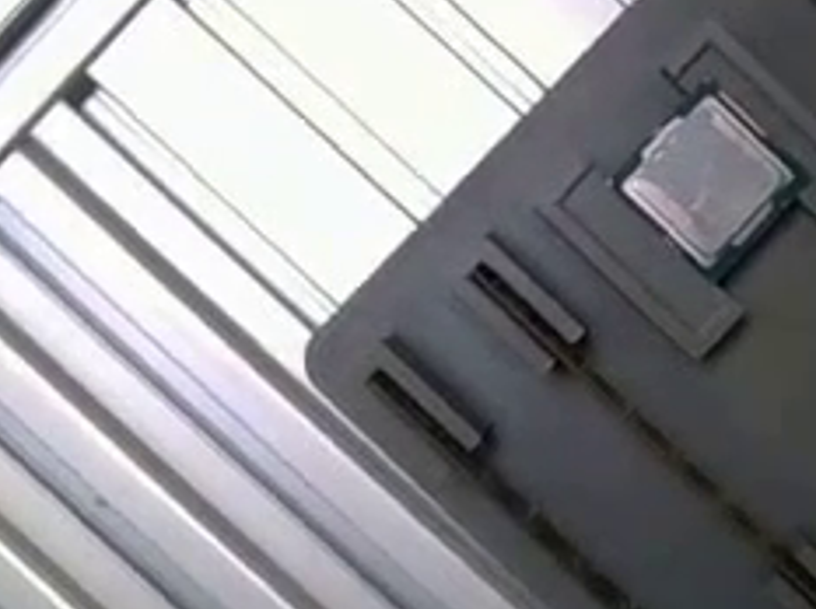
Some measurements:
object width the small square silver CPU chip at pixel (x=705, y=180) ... 3.5 cm
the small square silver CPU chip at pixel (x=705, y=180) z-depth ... 34.2 cm
